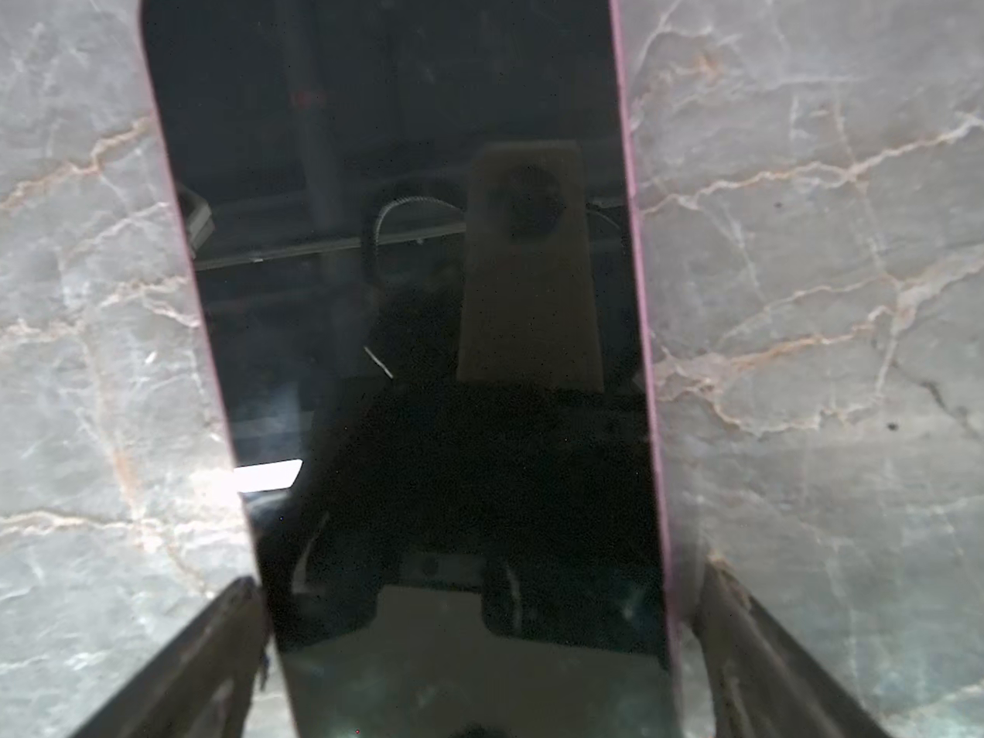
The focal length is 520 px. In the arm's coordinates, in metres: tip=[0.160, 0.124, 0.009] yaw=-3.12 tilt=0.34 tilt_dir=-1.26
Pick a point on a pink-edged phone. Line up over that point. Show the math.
Pink-edged phone: pixel (384, 52)
Spot straight below the gripper: (473, 606)
Offset right in the picture ≈ -0.014 m
Offset up in the picture ≈ 0.088 m
Picture right, in the arm's axes = (cos(yaw), sin(yaw)) = (cos(-3.12), sin(-3.12)) = (-1.000, -0.022)
Picture up, in the arm's axes = (-sin(yaw), cos(yaw)) = (0.022, -1.000)
Move = offset right × picture right + offset up × picture up = -0.014 × (-1.000, -0.022) + 0.088 × (0.022, -1.000) = (0.016, -0.088) m
New position = tip + move = (0.160, 0.124) + (0.016, -0.088) = (0.176, 0.036) m
Length of the move = √(0.016² + (-0.088)²) = 0.089 m
Lined up to begin with (within 0.02 m)? 0.089 ≥ 0.02, so no
